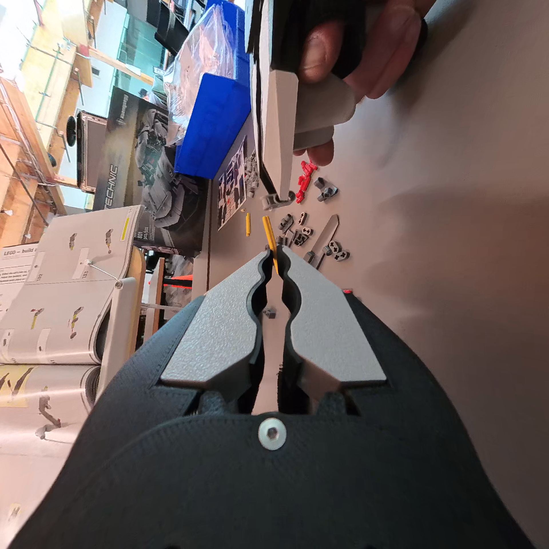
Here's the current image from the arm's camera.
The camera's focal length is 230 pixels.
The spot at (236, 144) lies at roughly 51.7 cm from the camera.
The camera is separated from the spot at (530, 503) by 10.3 cm.
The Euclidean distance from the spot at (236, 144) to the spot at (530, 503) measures 60.5 cm.
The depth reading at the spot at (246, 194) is 43.3 cm.
